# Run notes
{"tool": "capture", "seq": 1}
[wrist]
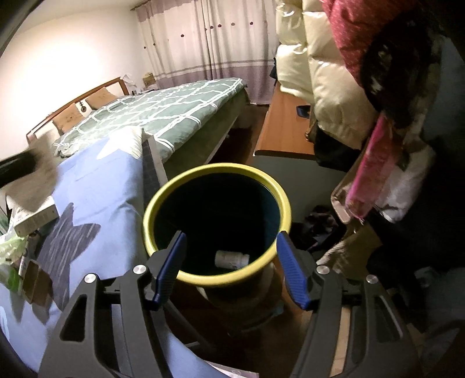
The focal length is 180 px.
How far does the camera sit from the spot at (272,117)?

Approximately 81.0 cm.

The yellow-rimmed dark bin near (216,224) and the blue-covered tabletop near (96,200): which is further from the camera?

Probably the yellow-rimmed dark bin.

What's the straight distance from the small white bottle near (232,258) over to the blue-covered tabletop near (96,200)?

That's roughly 30.0 cm.

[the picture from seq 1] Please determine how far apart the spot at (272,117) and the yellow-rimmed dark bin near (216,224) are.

Just about 63.7 cm.

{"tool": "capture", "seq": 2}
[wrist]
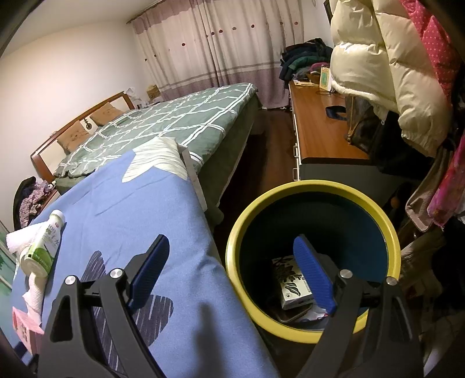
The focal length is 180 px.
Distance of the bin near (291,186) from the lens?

It's 26.2 cm away.

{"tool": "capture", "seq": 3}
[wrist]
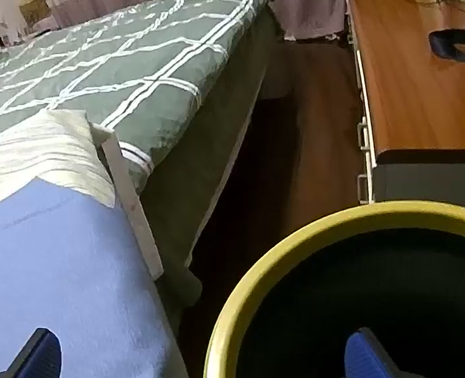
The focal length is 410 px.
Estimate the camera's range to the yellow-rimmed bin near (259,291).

Depth: 23.7 cm.

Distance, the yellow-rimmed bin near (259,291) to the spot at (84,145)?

Somewhere around 20.6 cm.

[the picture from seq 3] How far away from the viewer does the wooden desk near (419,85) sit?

Somewhere near 66.9 cm.

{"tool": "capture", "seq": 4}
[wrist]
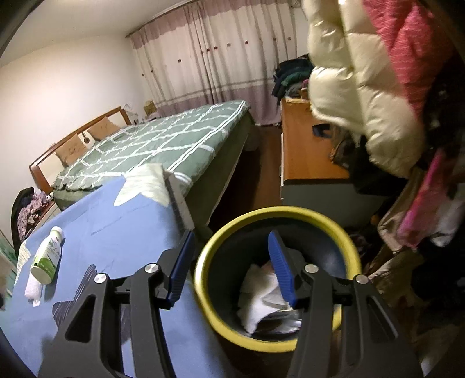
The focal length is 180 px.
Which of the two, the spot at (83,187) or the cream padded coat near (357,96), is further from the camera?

I'd go with the spot at (83,187).

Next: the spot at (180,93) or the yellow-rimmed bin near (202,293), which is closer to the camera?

The closer one is the yellow-rimmed bin near (202,293).

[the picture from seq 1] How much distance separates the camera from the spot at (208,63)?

I'd say 236.8 cm.

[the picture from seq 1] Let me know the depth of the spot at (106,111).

It's 177.5 cm away.

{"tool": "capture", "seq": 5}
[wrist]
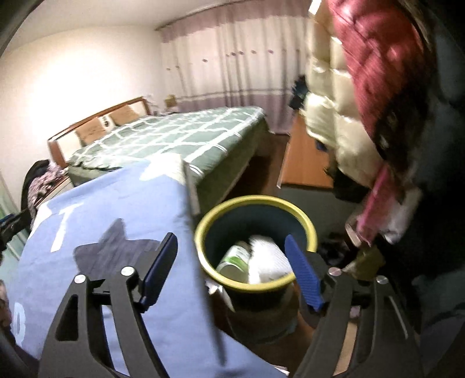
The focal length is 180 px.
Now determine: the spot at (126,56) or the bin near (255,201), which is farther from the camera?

Farther: the spot at (126,56)

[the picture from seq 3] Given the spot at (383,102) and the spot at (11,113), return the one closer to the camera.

Pretty sure it's the spot at (383,102).

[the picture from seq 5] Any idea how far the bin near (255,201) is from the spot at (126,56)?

About 337.9 cm apart.

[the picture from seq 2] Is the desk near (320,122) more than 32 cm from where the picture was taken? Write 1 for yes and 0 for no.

1

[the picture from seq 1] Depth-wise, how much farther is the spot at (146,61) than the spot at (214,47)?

36.3 cm behind.

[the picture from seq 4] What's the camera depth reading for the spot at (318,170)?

About 56.5 cm from the camera.

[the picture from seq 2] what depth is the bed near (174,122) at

Roughly 114.6 cm from the viewpoint.

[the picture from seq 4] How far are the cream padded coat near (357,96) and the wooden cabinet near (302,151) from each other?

Close to 50.5 cm.

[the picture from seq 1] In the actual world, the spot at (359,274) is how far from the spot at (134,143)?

Straight line: 60.9 cm.

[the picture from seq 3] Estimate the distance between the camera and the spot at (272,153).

It's roughly 182.6 cm from the lens.

